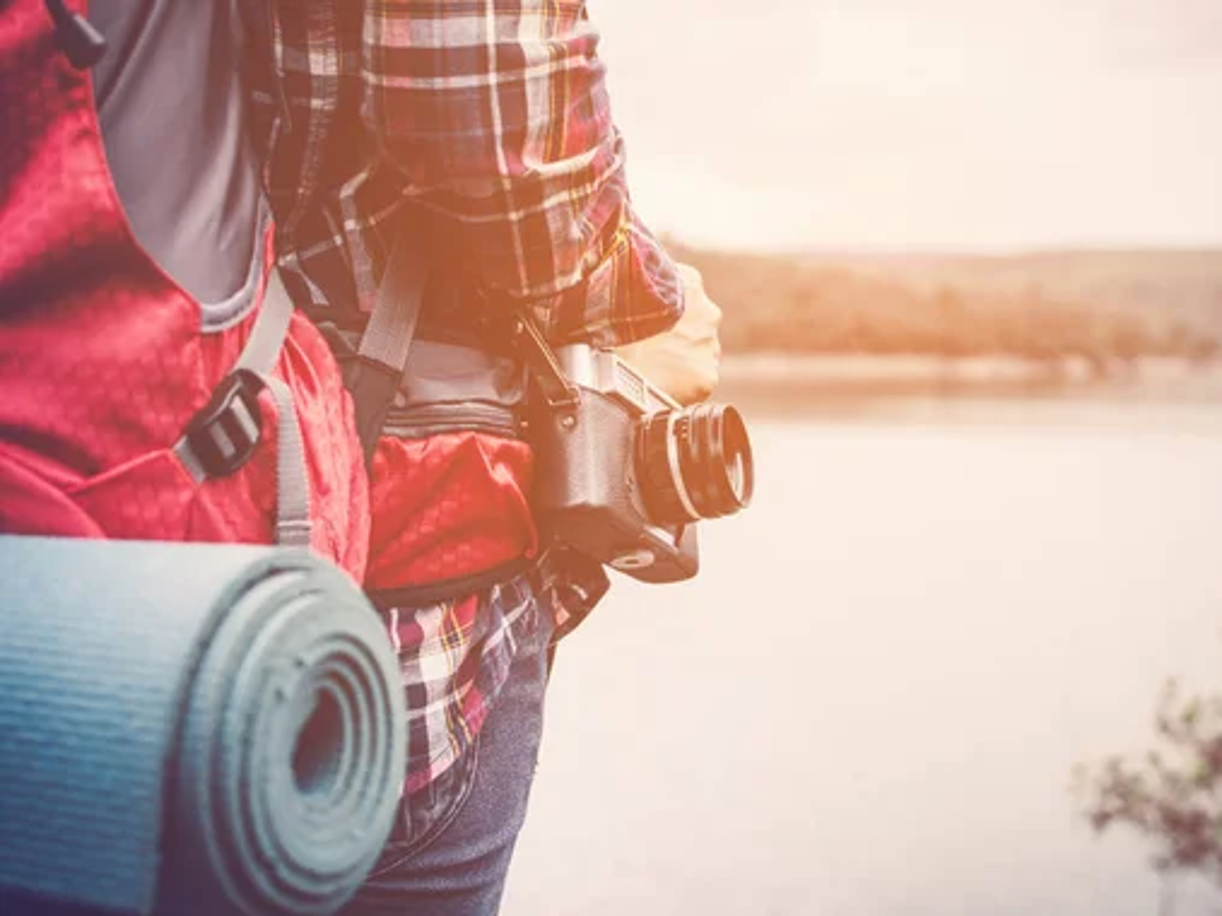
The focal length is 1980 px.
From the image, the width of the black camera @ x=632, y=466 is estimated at 12.0 centimetres.
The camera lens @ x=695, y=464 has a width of 6.9 centimetres.
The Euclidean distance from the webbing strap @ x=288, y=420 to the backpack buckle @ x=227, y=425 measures 3.3 centimetres.
